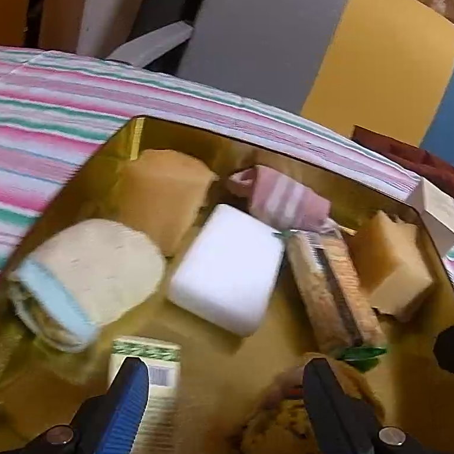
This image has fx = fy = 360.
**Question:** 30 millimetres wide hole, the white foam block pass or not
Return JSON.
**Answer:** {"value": false}

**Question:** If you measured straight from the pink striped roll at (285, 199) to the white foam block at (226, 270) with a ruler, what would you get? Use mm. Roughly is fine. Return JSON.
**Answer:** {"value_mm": 88}

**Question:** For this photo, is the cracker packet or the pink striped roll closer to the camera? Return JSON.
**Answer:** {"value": "cracker packet"}

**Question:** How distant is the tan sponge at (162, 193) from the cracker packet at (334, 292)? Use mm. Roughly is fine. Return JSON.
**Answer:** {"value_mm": 127}

